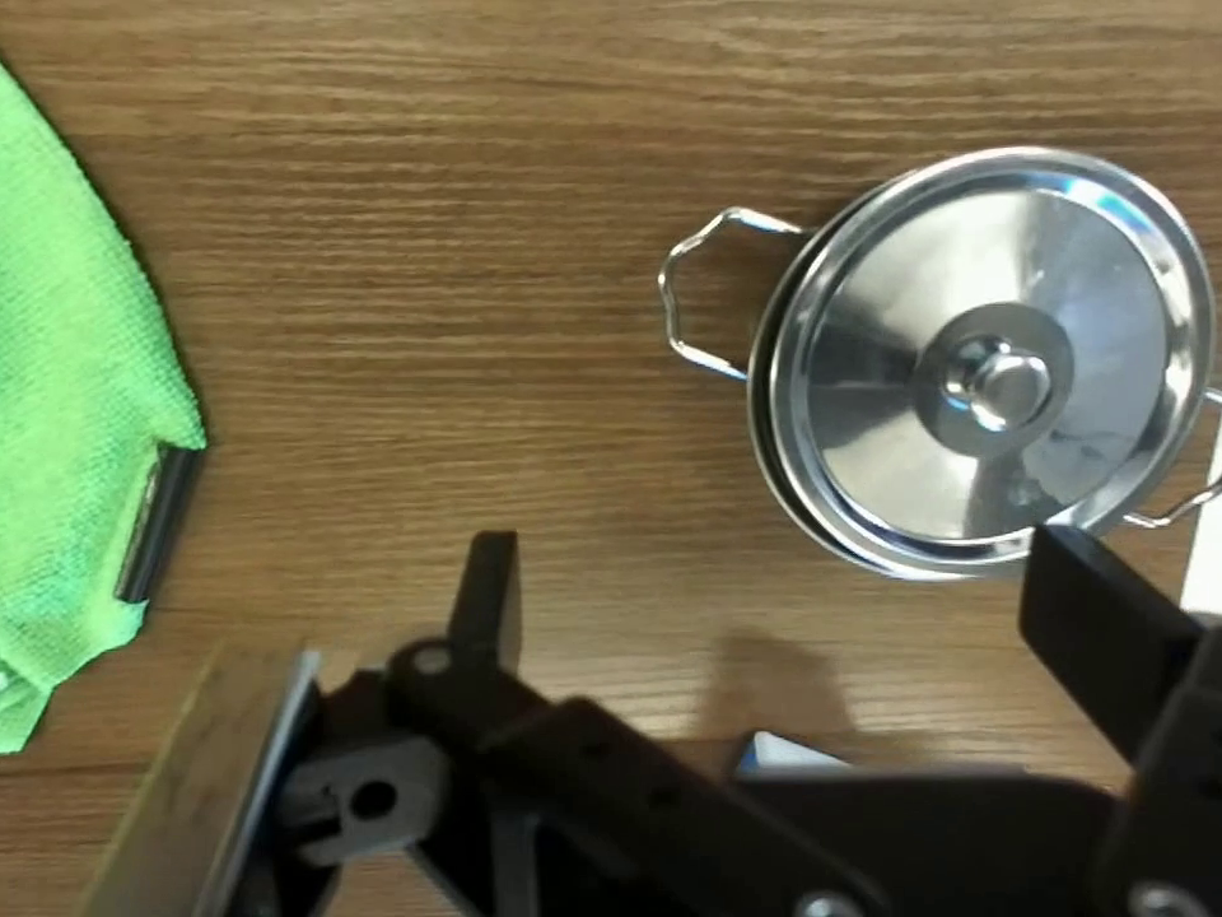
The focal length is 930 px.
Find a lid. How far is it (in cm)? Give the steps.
Location: (885, 298)
Endpoints: (771, 449), (1203, 268)
Apparent size = √((1203 − 771)² + (449 − 268)²) = 468 px
True size ≈ 10.8 cm
Depth = focal length × true size ÷ apparent size = 930 × 10.8 ÷ 468 = 21.5 cm
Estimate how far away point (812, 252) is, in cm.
22.2
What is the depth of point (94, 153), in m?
0.225
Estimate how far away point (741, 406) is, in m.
0.249
